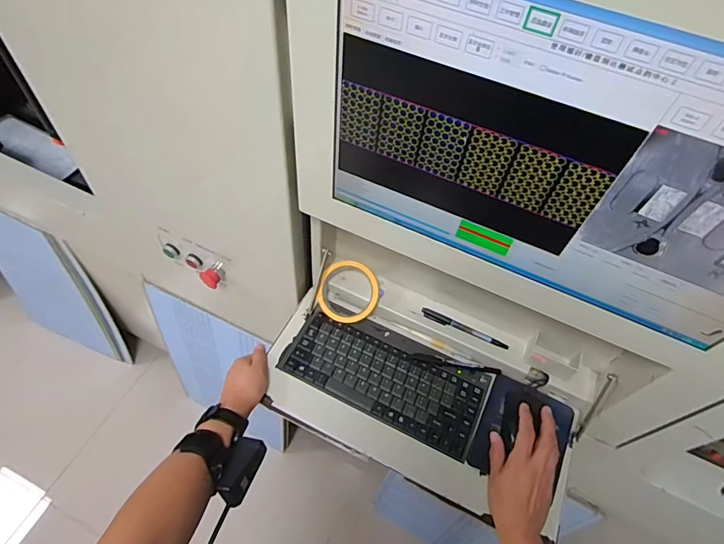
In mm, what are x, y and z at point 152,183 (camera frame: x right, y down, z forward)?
(-536, -227, 1126)

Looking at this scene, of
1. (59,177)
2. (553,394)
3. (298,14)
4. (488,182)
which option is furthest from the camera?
(59,177)

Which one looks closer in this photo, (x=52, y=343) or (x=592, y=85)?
(x=592, y=85)

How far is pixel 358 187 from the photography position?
1.571 ft

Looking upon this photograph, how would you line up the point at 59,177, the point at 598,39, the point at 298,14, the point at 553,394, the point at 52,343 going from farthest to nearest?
1. the point at 52,343
2. the point at 59,177
3. the point at 553,394
4. the point at 298,14
5. the point at 598,39

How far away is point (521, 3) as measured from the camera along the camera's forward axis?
28.4cm

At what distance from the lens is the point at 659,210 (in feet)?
1.136

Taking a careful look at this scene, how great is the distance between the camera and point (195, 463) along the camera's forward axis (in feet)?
1.527

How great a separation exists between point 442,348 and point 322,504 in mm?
867

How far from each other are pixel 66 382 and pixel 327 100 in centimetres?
156.7

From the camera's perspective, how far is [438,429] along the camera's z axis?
0.615m

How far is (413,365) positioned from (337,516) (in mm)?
845

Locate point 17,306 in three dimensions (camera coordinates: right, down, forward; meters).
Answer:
(-1.185, 0.119, 1.514)

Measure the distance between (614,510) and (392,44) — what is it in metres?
1.668

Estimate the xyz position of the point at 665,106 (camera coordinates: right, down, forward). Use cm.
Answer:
(20.1, -10.9, 29.1)

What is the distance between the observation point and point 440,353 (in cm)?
67.3

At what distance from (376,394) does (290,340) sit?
155 mm

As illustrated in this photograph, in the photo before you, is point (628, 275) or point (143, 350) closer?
point (628, 275)

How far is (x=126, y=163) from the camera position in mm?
1052

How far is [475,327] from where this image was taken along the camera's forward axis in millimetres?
686

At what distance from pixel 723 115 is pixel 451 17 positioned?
0.188m

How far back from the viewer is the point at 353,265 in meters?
0.689

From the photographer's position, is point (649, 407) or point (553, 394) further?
point (553, 394)
